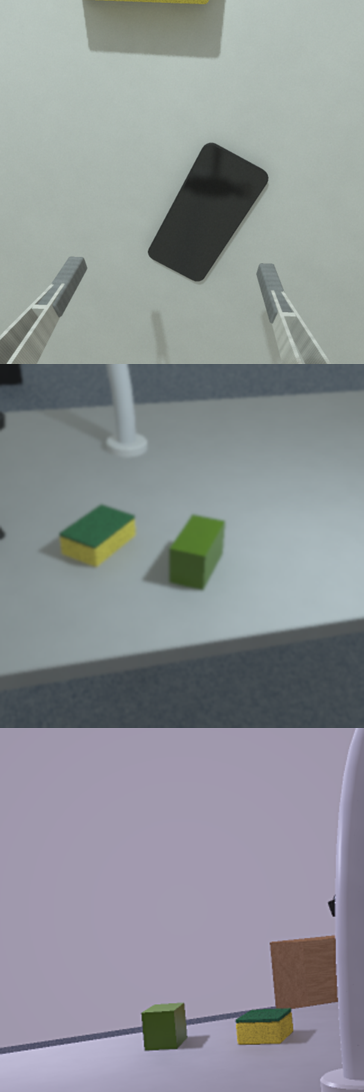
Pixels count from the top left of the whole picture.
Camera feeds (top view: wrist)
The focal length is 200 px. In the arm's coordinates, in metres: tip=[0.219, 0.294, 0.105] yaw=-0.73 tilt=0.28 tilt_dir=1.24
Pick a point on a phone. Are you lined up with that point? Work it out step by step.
Phone: at (207, 211)
Spot straight below the gripper: (190, 212)
Error right in the image ~ 0.017 m
Error up in the image ~ 0.002 m
Image right, in the arm's axes = (cos(yaw), sin(yaw)) = (cos(-0.73), sin(-0.73)) = (0.745, -0.667)
Image up, in the arm's axes = (-sin(yaw), cos(yaw)) = (0.667, 0.745)
Move = error right * image right + error up * image up = 0.017 * (0.745, -0.667) + 0.002 * (0.667, 0.745) = (0.014, -0.010) m
New position = tip + move = (0.219, 0.294) + (0.014, -0.010) = (0.233, 0.284) m
Length of the move = sqrt(0.014**2 + (-0.010)**2) = 0.017 m
Lined up (within 0.02 m)? 0.017 < 0.02, so yes
